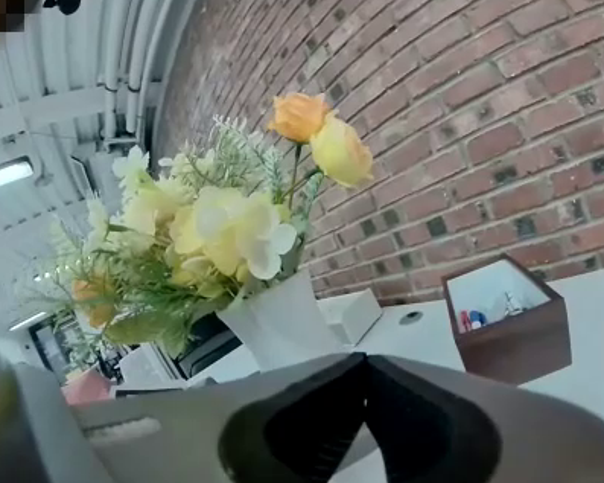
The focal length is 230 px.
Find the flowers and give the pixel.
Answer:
(215, 232)

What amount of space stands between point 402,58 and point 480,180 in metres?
0.32

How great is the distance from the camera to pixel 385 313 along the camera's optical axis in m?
0.59

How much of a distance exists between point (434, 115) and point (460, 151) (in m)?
0.10

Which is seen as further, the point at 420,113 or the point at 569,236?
the point at 420,113

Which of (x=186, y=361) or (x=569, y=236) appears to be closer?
(x=569, y=236)

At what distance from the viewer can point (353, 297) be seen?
590 millimetres

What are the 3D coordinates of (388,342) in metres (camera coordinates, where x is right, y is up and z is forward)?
(0.180, -0.220, 0.446)

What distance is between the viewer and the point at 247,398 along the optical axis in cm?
7.0

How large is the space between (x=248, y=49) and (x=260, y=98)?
226mm

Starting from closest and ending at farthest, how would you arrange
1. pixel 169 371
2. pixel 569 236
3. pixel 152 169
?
1. pixel 569 236
2. pixel 169 371
3. pixel 152 169

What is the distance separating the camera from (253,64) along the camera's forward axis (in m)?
0.76

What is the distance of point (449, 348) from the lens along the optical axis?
31.7 cm

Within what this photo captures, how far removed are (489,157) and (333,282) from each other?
0.61m

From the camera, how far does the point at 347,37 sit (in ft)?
1.54

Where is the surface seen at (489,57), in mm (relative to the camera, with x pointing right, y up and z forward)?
(326, 358, 268)

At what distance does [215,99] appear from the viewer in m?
1.04

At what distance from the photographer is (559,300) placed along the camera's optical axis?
13.8cm
